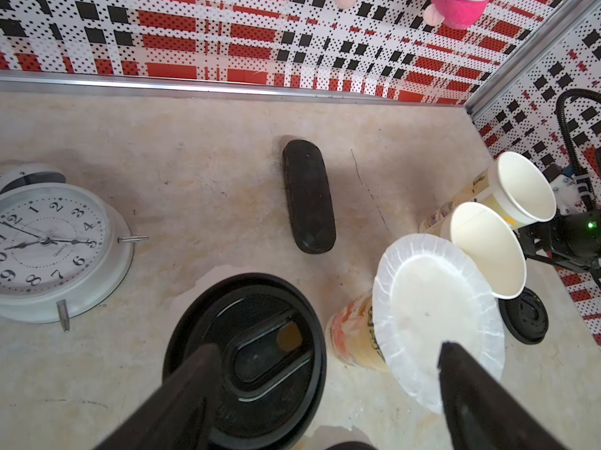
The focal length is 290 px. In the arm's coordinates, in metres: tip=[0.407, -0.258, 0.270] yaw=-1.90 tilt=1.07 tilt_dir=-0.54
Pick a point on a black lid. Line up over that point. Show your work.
Black lid: pixel (251, 315)
Spot straight below the gripper: (278, 370)
Offset right in the image ~ -0.018 m
Offset up in the image ~ 0.025 m
Image right, in the arm's axes = (cos(yaw), sin(yaw)) = (cos(-1.90), sin(-1.90)) = (-0.323, -0.946)
Image up, in the arm's axes = (-sin(yaw), cos(yaw)) = (0.946, -0.323)
Move = offset right * image right + offset up * image up = -0.018 * (-0.323, -0.946) + 0.025 * (0.946, -0.323) = (0.029, 0.009) m
New position = tip + move = (0.407, -0.258) + (0.029, 0.009) = (0.436, -0.249) m
Distance to move = sqrt(0.029**2 + 0.009**2) = 0.030 m
Lined up before moving (within 0.02 m)? 0.030 >= 0.02, so no
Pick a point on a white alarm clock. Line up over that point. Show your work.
White alarm clock: pixel (39, 253)
Spot straight below the gripper: (278, 370)
Offset right in the image ~ -0.186 m
Offset up in the image ~ 0.086 m
Image right, in the arm's axes = (cos(yaw), sin(yaw)) = (cos(-1.90), sin(-1.90)) = (-0.323, -0.946)
Image up, in the arm's axes = (-sin(yaw), cos(yaw)) = (0.946, -0.323)
Move = offset right * image right + offset up * image up = -0.186 * (-0.323, -0.946) + 0.086 * (0.946, -0.323) = (0.141, 0.148) m
New position = tip + move = (0.407, -0.258) + (0.141, 0.148) = (0.548, -0.110) m
Distance to move = sqrt(0.141**2 + 0.148**2) = 0.204 m
Lined up before moving (within 0.02 m)? 0.204 >= 0.02, so no
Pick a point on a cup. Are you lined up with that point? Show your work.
Cup: pixel (471, 227)
Spot straight below the gripper: (278, 370)
Offset right in the image ~ 0.212 m
Offset up in the image ~ 0.134 m
Image right, in the arm's axes = (cos(yaw), sin(yaw)) = (cos(-1.90), sin(-1.90)) = (-0.323, -0.946)
Image up, in the arm's axes = (-sin(yaw), cos(yaw)) = (0.946, -0.323)
Move = offset right * image right + offset up * image up = 0.212 * (-0.323, -0.946) + 0.134 * (0.946, -0.323) = (0.058, -0.244) m
New position = tip + move = (0.407, -0.258) + (0.058, -0.244) = (0.465, -0.502) m
Distance to move = sqrt(0.058**2 + (-0.244)**2) = 0.251 m
Lined up (within 0.02 m)? 0.251 >= 0.02, so no
